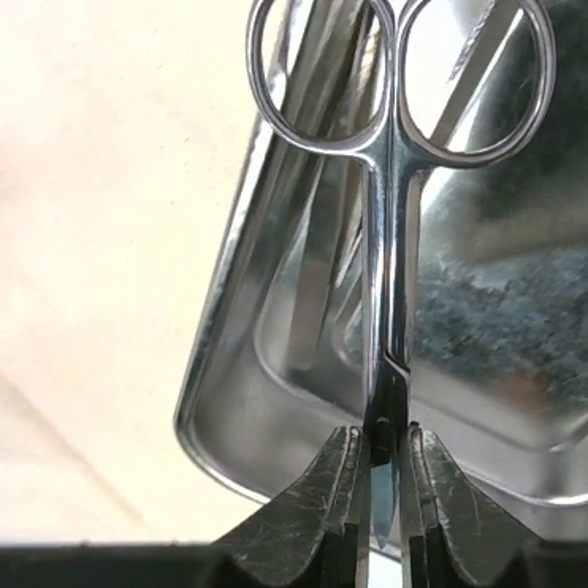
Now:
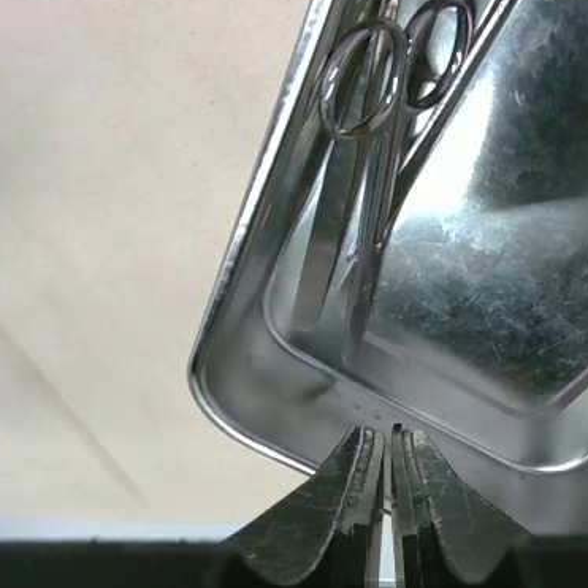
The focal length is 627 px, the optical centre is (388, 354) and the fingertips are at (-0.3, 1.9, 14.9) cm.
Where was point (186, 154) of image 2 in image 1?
[163, 192]
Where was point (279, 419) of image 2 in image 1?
[277, 464]
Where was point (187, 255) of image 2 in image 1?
[171, 291]
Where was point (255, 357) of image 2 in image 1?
[250, 398]
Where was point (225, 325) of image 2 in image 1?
[214, 368]
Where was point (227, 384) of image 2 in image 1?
[219, 430]
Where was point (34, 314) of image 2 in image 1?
[20, 350]
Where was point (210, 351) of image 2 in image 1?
[198, 398]
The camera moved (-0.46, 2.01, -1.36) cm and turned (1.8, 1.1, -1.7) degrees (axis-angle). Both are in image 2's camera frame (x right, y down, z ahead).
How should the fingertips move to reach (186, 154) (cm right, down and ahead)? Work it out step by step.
Same point in image 1: (163, 192)
Lens distortion: small
Corrected for the turn = (163, 192) rotated by (-1.8, -1.1, 1.7) degrees = (156, 205)
Parallax in y = 205 - 154 = 51 px
Pixels from centre = 205 - 354 = -149 px
Depth = (focal length * move down - pixels from centre * move ahead) / parallax = (627 * 2.01 - (-149) * (-1.36)) / 51 = (1260.27 - 202.64) / 51 = 1057.63 / 51 = 20.7 cm
Right of the camera = (x - centre x) * depth / focal length = (186 - 388) * 20.7 / 627 = -6.7 cm
Down from the camera = (y - centre y) * depth / focal length = (154 - 354) * 20.7 / 627 = -6.6 cm
Offset = (right, down, depth) - fingertips = (-6.7, -6.6, 20.7) - (-0.3, 1.9, 14.9) = (-6.4, -8.5, 5.8) cm
Is that point where the fingertips would close? no
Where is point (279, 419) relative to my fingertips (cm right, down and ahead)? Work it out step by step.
Same point in image 1: (277, 464)
Lens distortion: small
Corrected for the turn = (277, 464) rotated by (-1.8, -1.1, 1.7) degrees = (260, 481)
Parallax in y = 481 - 419 = 62 px
Pixels from centre = 481 - 354 = 127 px
Depth = (focal length * move down - pixels from centre * move ahead) / parallax = (627 * 2.01 - 127 * (-1.36)) / 62 = (1260.27 - (-172.72)) / 62 = 1432.99 / 62 = 23.1 cm
Right of the camera = (x - centre x) * depth / focal length = (279 - 388) * 23.1 / 627 = -4.0 cm
Down from the camera = (y - centre y) * depth / focal length = (419 - 354) * 23.1 / 627 = 2.4 cm
Offset = (right, down, depth) - fingertips = (-4.0, 2.4, 23.1) - (-0.3, 1.9, 14.9) = (-3.7, 0.5, 8.2) cm
Is that point where the fingertips would close? no
